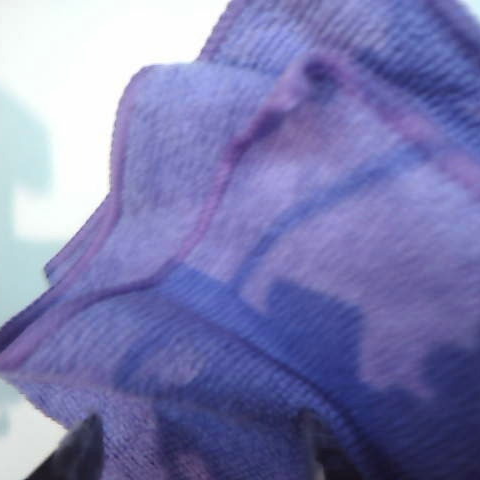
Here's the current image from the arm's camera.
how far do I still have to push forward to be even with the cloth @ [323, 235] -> 26 mm
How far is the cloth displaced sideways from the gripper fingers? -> right: 26 mm
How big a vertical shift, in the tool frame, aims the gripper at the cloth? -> up: 29 mm
